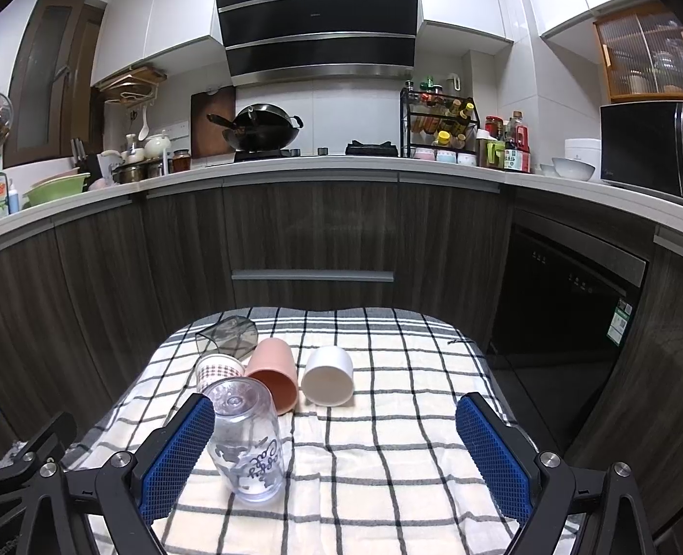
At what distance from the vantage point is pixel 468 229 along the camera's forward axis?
0.961 meters

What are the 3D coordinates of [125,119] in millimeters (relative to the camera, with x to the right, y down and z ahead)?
(-1261, -996, 1263)

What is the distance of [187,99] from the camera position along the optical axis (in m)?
1.308

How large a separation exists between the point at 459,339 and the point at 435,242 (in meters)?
0.521

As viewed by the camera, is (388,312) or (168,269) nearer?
(388,312)

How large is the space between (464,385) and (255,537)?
35.5 centimetres

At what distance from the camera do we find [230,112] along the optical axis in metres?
1.348

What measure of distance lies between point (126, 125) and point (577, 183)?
6.796 feet

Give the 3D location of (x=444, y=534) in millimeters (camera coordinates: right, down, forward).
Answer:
(100, 236, 191)

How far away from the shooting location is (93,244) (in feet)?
2.424

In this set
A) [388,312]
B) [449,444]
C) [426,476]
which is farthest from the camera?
[388,312]

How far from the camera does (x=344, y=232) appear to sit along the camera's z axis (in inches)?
39.40

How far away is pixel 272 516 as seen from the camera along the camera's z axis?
21.5 cm

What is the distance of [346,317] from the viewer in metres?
0.617

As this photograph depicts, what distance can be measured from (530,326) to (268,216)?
0.922 m

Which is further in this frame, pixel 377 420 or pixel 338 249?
pixel 338 249

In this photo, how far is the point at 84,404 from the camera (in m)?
0.637
